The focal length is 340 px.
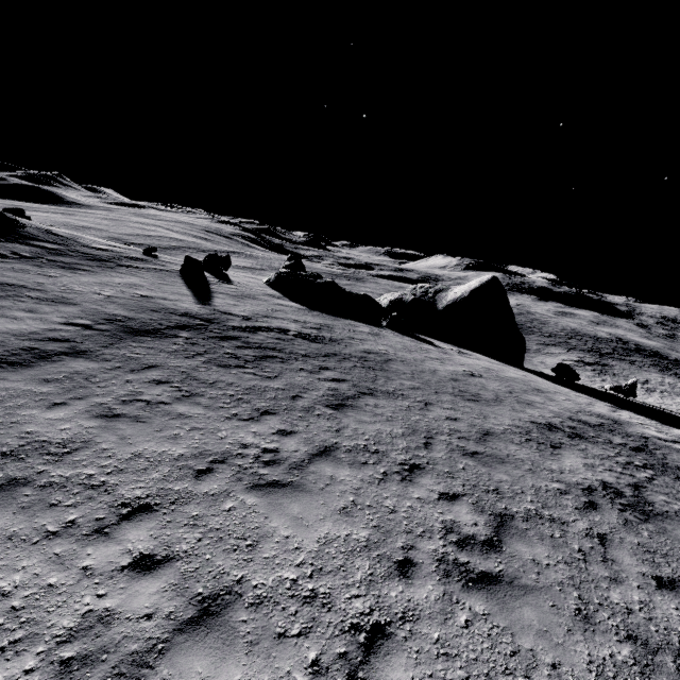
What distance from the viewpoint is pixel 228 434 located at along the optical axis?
8141 millimetres

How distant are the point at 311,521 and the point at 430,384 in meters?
9.11

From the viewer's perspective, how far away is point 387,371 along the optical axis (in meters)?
14.4

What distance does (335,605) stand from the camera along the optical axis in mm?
4824

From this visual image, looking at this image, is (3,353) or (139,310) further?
(139,310)

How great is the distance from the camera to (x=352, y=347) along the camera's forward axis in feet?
53.8

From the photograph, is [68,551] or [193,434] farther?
[193,434]

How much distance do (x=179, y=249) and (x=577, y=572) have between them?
81.7 meters

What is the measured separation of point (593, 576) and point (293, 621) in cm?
563

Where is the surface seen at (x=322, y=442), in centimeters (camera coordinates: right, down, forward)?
(-44, 259, 859)

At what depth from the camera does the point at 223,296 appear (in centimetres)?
2002

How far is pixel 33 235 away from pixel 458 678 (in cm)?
3136

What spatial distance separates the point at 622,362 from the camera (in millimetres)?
55375

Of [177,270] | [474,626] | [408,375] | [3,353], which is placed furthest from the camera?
[177,270]

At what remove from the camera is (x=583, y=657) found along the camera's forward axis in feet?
15.9

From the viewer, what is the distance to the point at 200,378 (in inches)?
410

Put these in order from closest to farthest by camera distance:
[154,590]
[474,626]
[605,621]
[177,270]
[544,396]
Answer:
[154,590]
[474,626]
[605,621]
[544,396]
[177,270]

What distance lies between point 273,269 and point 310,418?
66467mm

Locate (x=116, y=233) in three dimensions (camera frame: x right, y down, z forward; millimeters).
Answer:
(-50158, -23947, 76250)

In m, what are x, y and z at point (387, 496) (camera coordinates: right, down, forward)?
(1.00, 3.32, 7.20)

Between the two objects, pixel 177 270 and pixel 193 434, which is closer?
pixel 193 434

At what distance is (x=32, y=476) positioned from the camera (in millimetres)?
5836

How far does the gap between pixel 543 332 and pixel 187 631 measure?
241ft
